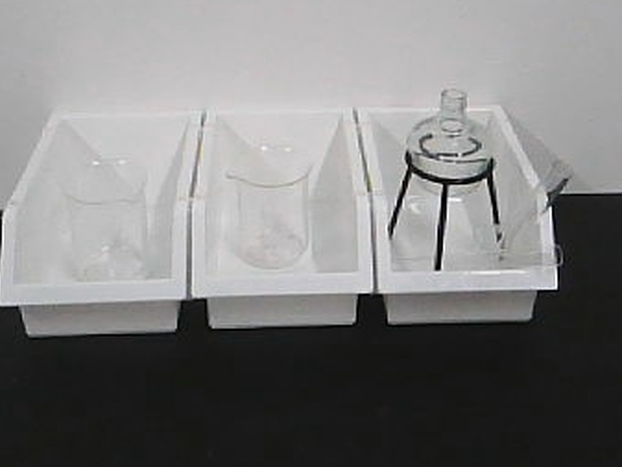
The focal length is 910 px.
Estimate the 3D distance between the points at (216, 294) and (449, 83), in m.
0.340
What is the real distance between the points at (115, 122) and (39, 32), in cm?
11.7
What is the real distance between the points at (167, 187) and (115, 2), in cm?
20.5
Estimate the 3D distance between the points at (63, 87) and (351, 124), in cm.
29.7
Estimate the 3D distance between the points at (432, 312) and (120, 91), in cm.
38.8
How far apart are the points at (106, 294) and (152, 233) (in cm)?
16.4
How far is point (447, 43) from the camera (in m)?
0.928
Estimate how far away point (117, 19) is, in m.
0.901
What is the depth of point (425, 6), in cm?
91.4
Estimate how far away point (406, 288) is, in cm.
77.0
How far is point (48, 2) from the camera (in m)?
0.893
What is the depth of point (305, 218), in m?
0.935
